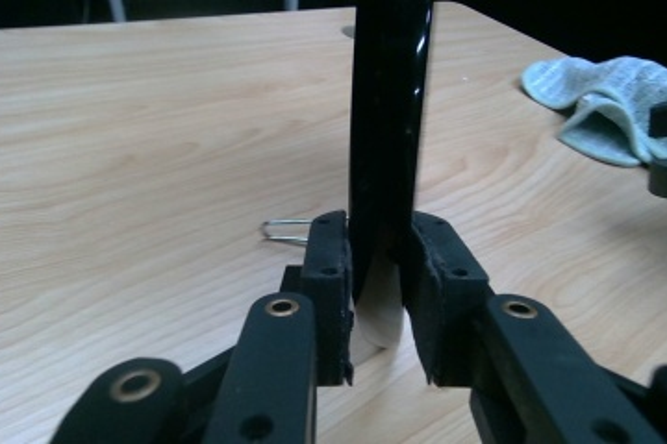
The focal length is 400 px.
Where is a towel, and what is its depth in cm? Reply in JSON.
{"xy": [610, 89], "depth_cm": 34.5}
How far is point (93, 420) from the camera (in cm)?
5.1
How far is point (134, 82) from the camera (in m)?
0.338
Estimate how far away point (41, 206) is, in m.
0.228
